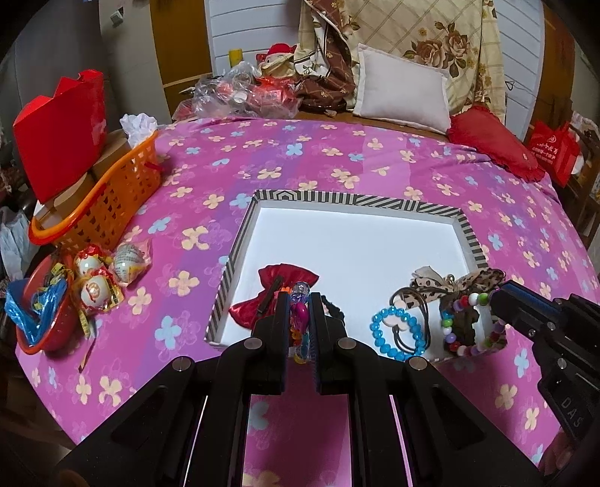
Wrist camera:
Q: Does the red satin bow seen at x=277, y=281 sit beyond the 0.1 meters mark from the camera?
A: Yes
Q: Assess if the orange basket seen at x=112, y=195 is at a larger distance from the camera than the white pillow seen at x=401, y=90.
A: No
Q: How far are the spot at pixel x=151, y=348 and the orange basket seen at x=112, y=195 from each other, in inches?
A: About 10.4 inches
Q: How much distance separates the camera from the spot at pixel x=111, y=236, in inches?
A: About 12.0 inches
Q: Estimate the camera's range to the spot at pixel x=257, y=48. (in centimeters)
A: About 77.1 centimeters
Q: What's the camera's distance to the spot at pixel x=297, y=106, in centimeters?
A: About 73.5 centimeters
